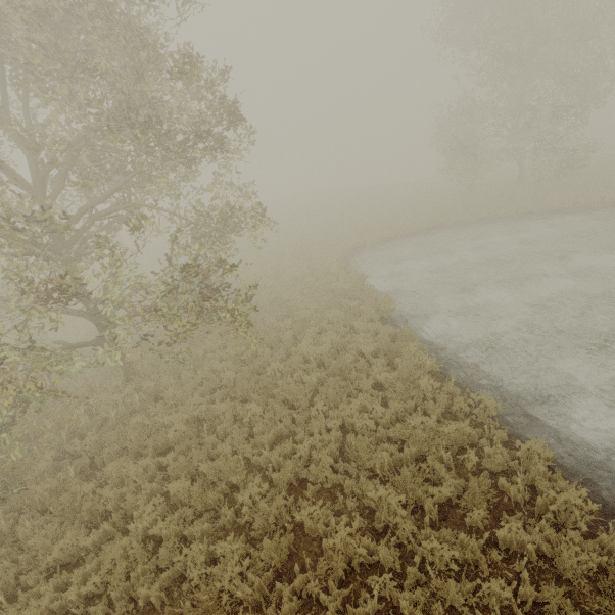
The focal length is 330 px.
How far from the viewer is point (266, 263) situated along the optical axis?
21.3 m

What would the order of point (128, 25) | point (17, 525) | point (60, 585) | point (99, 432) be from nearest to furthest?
1. point (60, 585)
2. point (17, 525)
3. point (128, 25)
4. point (99, 432)

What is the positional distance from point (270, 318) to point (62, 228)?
7667mm

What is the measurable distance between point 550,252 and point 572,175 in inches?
505

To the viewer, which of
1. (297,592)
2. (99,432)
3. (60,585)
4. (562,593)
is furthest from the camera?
(99,432)

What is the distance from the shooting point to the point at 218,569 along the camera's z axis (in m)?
5.55

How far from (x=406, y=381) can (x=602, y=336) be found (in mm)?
6223

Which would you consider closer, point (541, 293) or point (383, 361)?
point (383, 361)

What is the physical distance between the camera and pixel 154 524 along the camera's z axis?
6.50 metres

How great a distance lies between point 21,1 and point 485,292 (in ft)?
51.2

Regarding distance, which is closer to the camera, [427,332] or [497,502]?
[497,502]

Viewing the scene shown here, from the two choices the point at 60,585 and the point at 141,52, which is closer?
the point at 60,585

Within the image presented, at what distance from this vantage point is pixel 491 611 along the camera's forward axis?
181 inches

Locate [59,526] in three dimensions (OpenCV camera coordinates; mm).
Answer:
(-5126, 4518, 6730)

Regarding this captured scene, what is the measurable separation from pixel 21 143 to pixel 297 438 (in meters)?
10.2

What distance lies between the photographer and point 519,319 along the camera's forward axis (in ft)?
36.9

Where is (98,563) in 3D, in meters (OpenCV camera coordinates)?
(-3.71, 4.53, 5.81)

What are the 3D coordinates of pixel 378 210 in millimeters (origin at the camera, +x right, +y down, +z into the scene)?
(6139, -8433, 28407)

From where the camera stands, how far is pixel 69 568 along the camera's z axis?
6.20m

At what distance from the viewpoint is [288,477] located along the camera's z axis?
21.9 ft

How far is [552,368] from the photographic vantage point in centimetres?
894

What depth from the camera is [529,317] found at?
36.9ft
